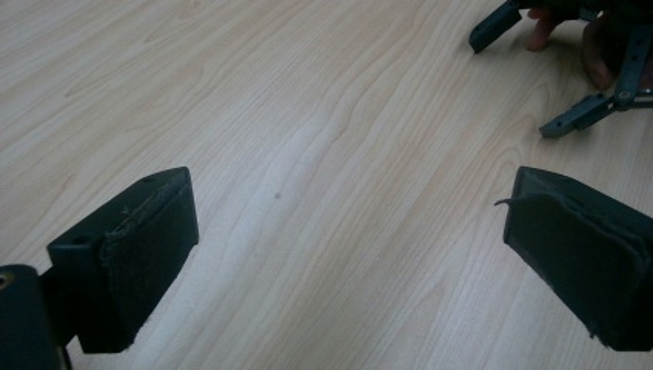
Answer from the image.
The surface at x=254, y=110 is less than 60 cm from camera, true?
Answer: Yes.
How far is the surface at x=530, y=233 from me, looking through this camera?
Answer: 8.3 cm.
I'm trying to tell which is farther from the camera, the surface at x=281, y=208 or the surface at x=479, y=85.
Answer: The surface at x=479, y=85.
Camera distance of the surface at x=176, y=94?
Answer: 25.6 cm.
